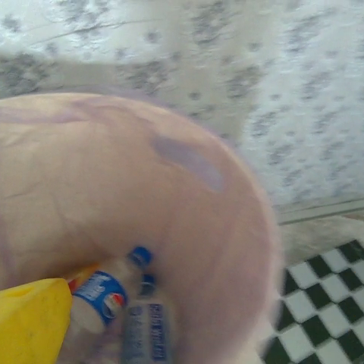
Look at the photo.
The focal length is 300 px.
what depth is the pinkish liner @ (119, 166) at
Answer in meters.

around 0.321 m

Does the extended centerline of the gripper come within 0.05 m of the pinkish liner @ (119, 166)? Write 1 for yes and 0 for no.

0

